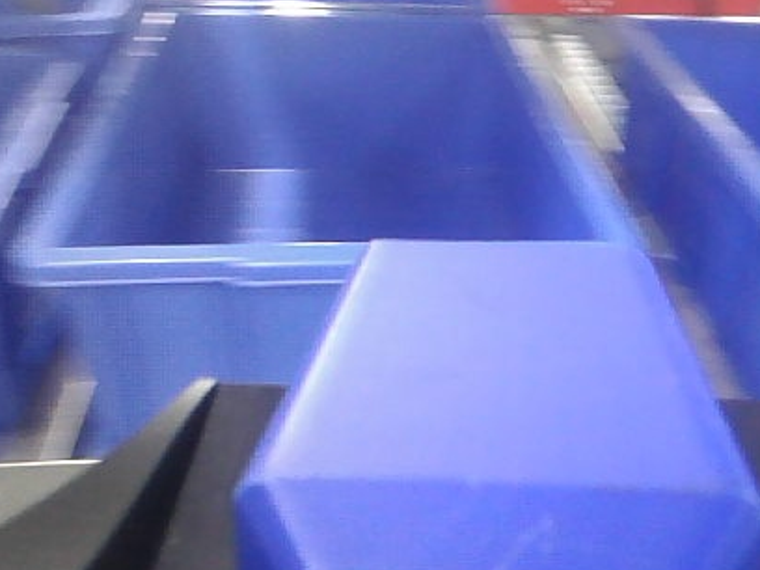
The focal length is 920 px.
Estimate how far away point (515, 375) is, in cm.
9.2
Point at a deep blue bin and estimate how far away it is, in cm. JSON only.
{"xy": [498, 500], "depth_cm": 7.4}
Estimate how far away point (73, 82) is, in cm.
75.4
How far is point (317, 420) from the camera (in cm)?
8.5
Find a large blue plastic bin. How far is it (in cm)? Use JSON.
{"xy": [257, 146], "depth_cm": 94.3}
